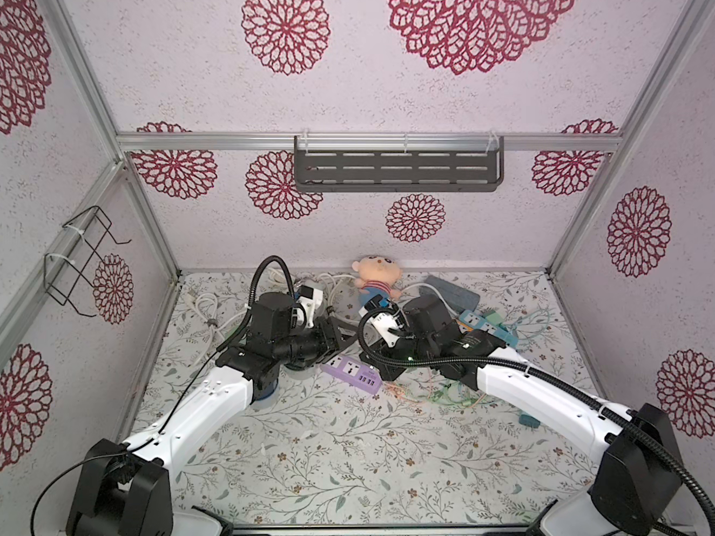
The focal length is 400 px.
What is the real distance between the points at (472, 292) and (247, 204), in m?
0.682
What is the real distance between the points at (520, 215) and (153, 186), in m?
1.002
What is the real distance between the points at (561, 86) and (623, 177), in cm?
29.0
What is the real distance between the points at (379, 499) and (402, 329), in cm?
37.3
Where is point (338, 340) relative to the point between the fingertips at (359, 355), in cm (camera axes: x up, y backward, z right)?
3.7, 9.1, -4.1
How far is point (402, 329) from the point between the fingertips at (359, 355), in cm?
12.9
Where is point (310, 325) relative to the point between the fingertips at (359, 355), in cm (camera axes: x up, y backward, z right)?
6.3, 7.8, -9.1
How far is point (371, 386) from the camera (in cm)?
95.9
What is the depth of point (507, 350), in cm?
57.7
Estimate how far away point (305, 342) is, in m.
0.700
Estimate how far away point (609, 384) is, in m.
1.038
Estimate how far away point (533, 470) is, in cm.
86.4
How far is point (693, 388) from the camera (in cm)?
79.0
